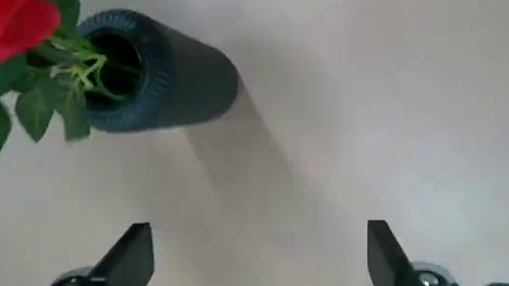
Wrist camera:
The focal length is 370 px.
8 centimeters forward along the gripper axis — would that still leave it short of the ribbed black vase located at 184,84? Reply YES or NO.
YES.
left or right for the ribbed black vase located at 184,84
Confirmed: left.
